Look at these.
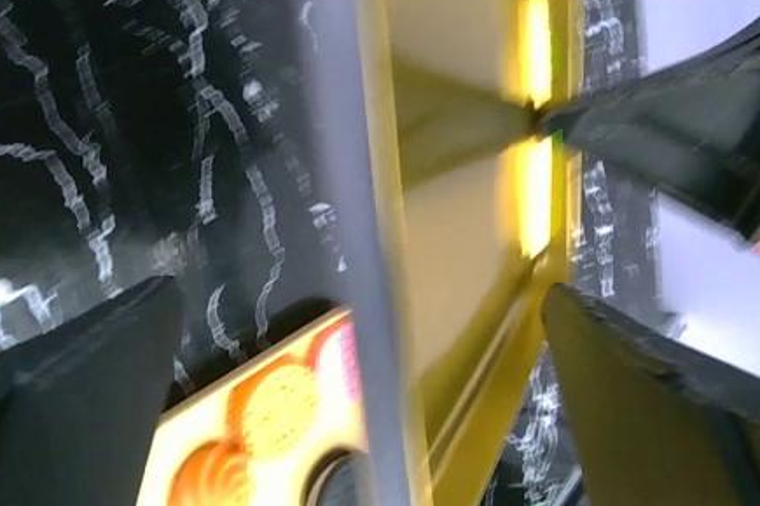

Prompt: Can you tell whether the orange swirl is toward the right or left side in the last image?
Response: left

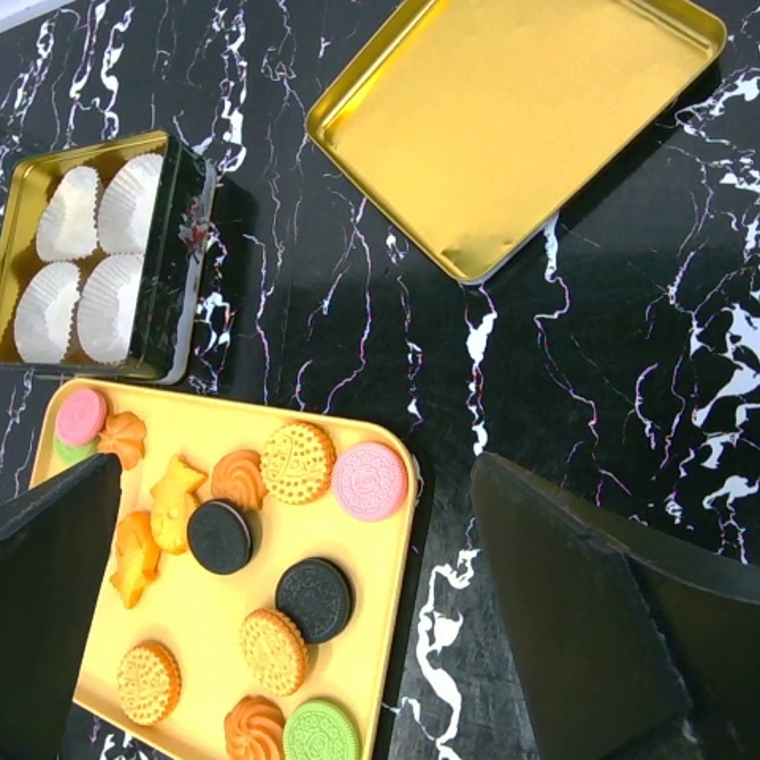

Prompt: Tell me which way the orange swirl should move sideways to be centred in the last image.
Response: right

